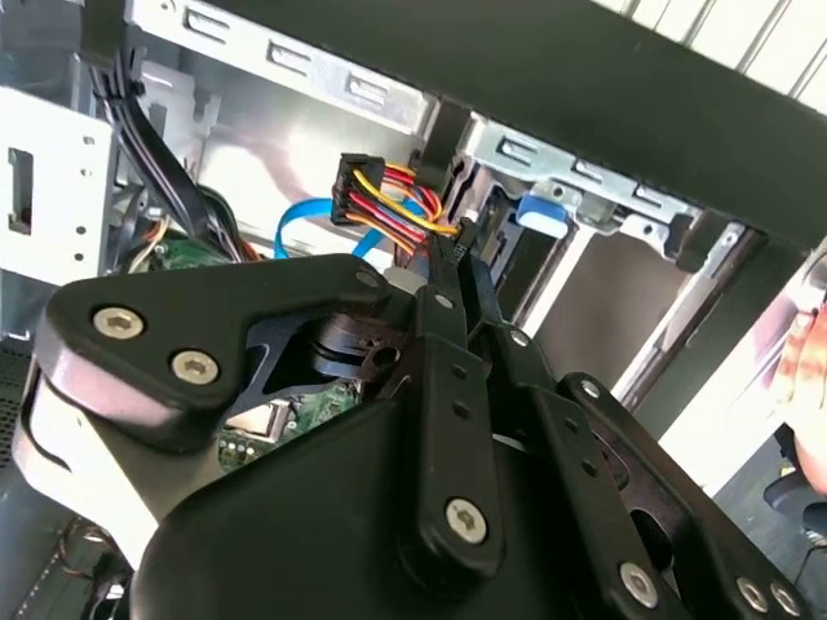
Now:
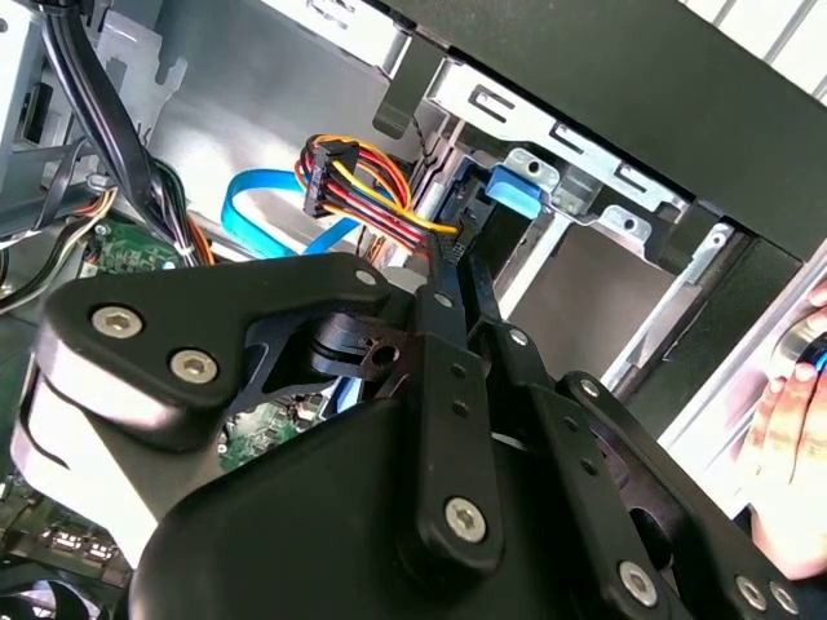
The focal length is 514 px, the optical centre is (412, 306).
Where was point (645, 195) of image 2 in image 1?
[661, 210]
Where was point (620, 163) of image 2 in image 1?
[637, 185]
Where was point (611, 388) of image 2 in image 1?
[638, 373]
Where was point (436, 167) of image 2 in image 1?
[464, 179]
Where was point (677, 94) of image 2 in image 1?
[685, 125]
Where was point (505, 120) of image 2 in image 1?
[530, 164]
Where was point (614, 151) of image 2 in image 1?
[630, 177]
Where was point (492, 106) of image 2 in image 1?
[517, 153]
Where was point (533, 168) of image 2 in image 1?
[557, 193]
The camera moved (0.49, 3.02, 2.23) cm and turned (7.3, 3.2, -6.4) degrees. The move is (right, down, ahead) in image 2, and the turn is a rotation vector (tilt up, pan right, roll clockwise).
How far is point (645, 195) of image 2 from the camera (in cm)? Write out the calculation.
Match in image 1: (661, 210)
Lens distortion: small
Without the rotation = (661, 210) rotated by (-7.3, -3.2, 6.4) degrees = (629, 304)
Disparity in y = 304 − 195 = 109 px
Pixels from centre = 304 − 306 = -2 px
Depth = (focal length × move down − pixels from centre × move ahead) / disparity = (514 × 3.02 − (-2) × 2.23) / 109 = (1552.28 − (-4.46)) / 109 = 1556.74 / 109 = 14.3 cm
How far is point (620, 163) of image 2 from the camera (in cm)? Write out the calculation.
Match in image 1: (637, 185)
Lens distortion: small
Without the rotation = (637, 185) rotated by (-7.3, -3.2, 6.4) degrees = (608, 277)
Disparity in y = 277 − 163 = 114 px
Pixels from centre = 277 − 306 = -29 px
Depth = (focal length × move down − pixels from centre × move ahead) / disparity = (514 × 3.02 − (-29) × 2.23) / 114 = (1552.28 − (-64.67)) / 114 = 1616.95 / 114 = 14.2 cm
